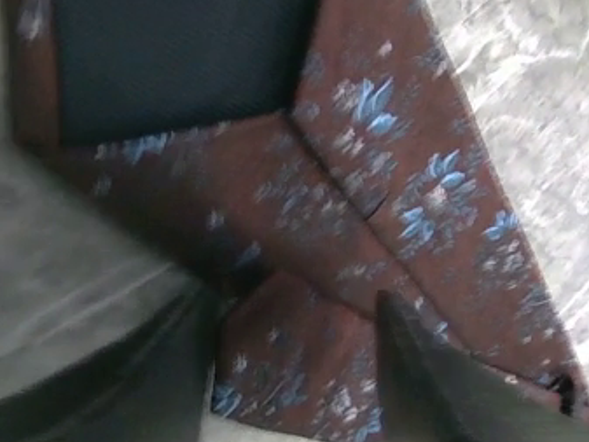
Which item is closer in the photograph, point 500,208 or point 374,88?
point 374,88

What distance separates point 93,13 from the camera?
109mm

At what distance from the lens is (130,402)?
8.7 centimetres

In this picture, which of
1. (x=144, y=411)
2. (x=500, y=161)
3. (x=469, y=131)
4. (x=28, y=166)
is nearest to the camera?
(x=144, y=411)

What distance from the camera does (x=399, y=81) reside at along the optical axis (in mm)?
147

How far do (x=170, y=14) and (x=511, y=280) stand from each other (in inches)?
5.12

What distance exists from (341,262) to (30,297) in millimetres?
67

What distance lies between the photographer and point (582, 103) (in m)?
0.202

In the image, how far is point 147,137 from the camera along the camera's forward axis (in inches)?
4.81

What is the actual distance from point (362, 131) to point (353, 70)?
1.4 centimetres

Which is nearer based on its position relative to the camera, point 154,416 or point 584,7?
point 154,416

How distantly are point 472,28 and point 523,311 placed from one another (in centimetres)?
9.2

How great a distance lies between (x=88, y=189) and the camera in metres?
0.126

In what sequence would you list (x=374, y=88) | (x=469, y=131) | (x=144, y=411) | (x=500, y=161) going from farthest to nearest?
(x=500, y=161)
(x=469, y=131)
(x=374, y=88)
(x=144, y=411)

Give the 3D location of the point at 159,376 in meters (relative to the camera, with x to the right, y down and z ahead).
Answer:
(-0.019, 0.023, 0.100)

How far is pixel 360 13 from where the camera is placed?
136 millimetres

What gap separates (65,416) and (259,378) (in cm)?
8.3

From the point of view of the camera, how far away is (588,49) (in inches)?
7.60

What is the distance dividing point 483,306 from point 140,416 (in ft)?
0.431

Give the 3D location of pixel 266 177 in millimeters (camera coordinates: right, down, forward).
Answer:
(-5, -9, 138)

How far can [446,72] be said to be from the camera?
0.510ft

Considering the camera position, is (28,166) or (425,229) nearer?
(28,166)

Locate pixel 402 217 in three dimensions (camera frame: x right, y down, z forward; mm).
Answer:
(26, -1, 163)
